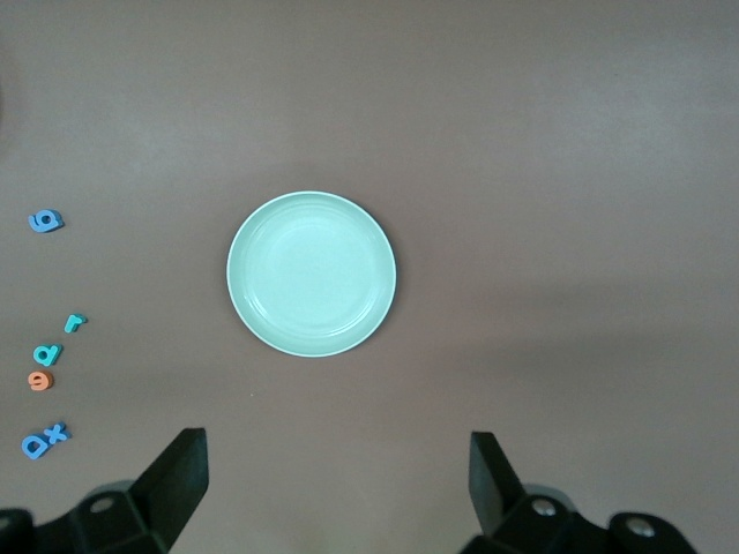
Is the gap between the camera and the spot at (387, 440) smaller than 0.26 meters?
Answer:
No.
Tell me how far into the scene the green plate at pixel (311, 274) sits, measured from the camera.
Answer:
About 0.545 meters.
How far off is the spot at (476, 461) from whoever took this picture?
Answer:
About 0.140 meters.
